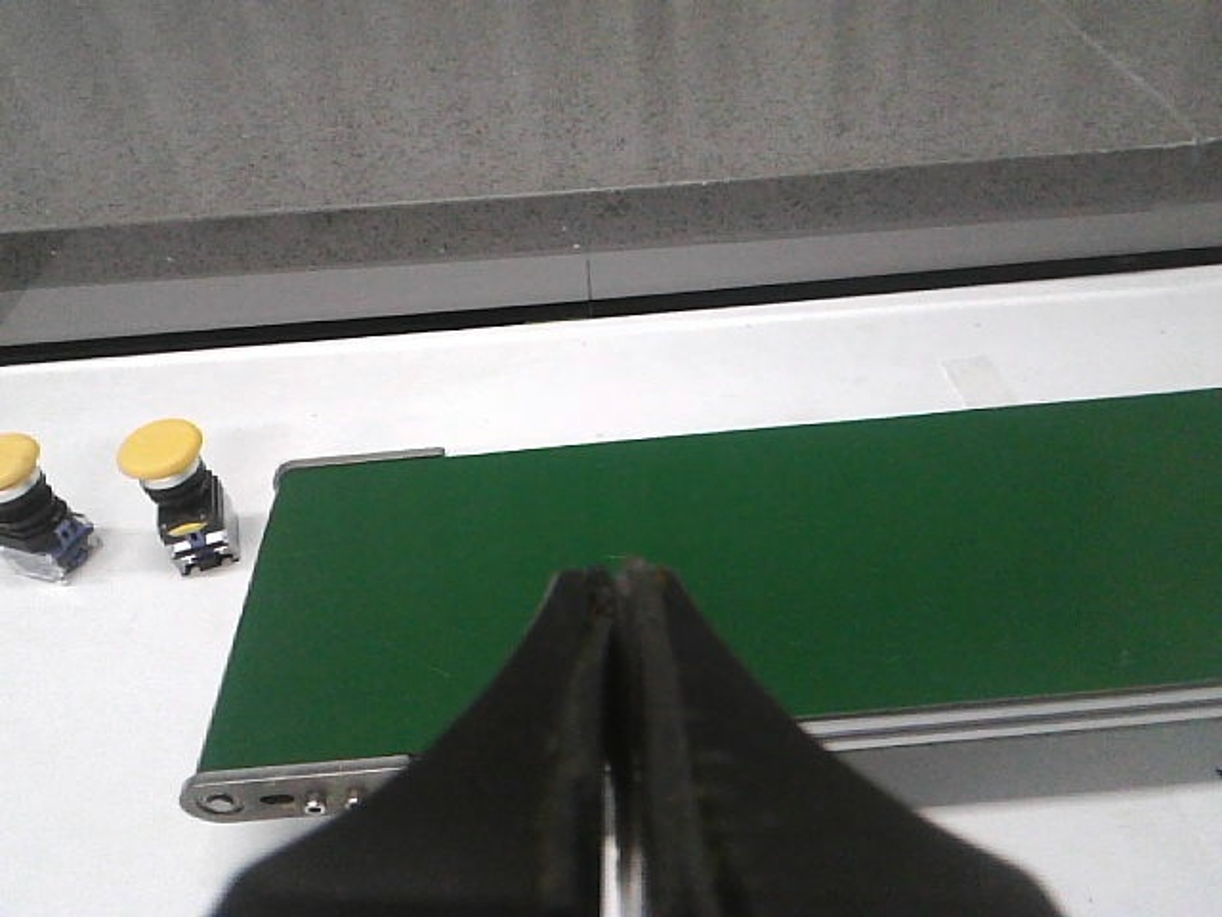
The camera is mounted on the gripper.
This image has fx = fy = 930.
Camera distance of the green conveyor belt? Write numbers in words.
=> fifteen inches
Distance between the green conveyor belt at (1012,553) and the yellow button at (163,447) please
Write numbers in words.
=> fifteen inches
